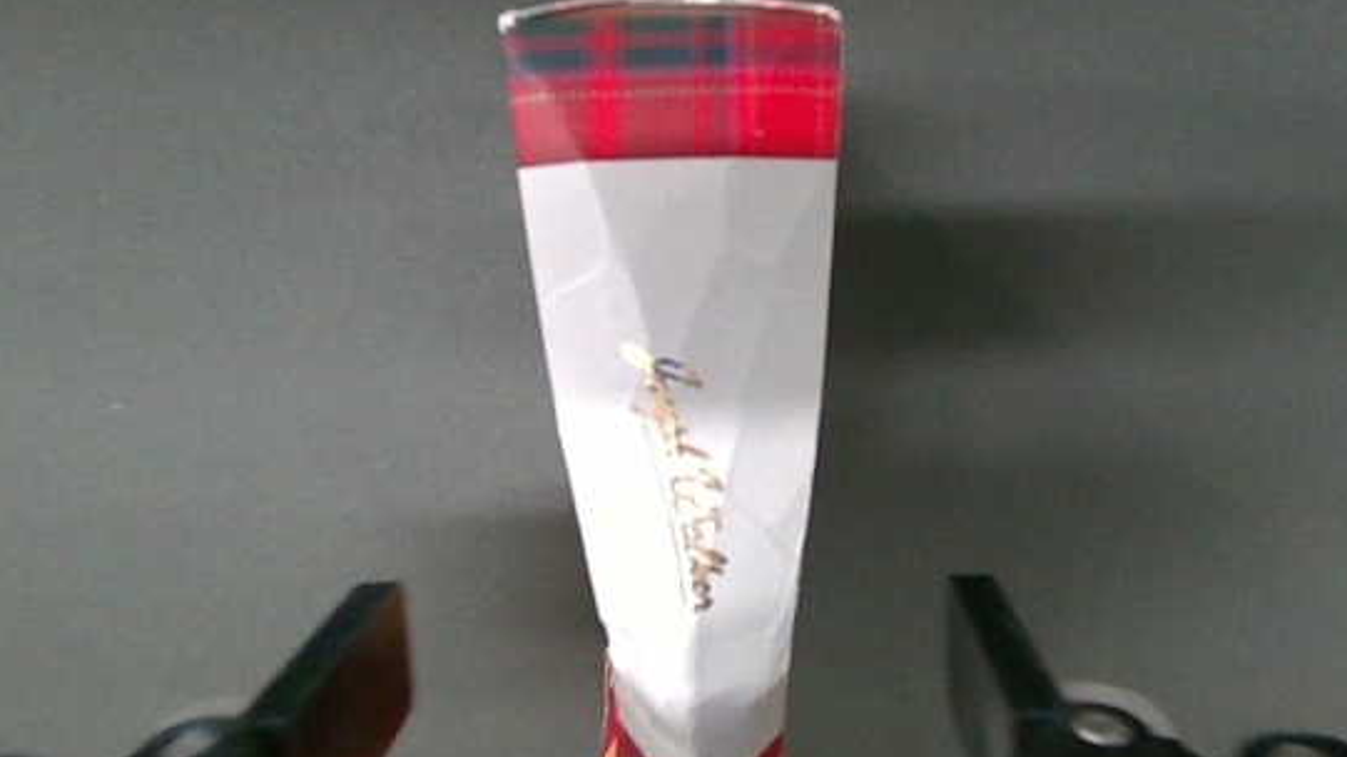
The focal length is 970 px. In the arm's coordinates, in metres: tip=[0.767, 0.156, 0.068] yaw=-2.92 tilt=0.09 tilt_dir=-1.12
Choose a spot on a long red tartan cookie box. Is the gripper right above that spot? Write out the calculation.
Long red tartan cookie box: at (678, 422)
Going straight down, the gripper lands at: (669, 591)
Offset right in the picture ≈ 0.006 m
Offset up in the picture ≈ 0.040 m
Picture right, in the arm's axes = (cos(yaw), sin(yaw)) = (cos(-2.92), sin(-2.92)) = (-0.976, -0.220)
Picture up, in the arm's axes = (-sin(yaw), cos(yaw)) = (0.220, -0.976)
Move = offset right × picture right + offset up × picture up = 0.006 × (-0.976, -0.220) + 0.040 × (0.220, -0.976) = (0.003, -0.040) m
New position = tip + move = (0.767, 0.156) + (0.003, -0.040) = (0.770, 0.116) m
Length of the move = √(0.003² + (-0.040)²) = 0.040 m
Lined up (within 0.02 m)? 0.040 ≥ 0.02, so no
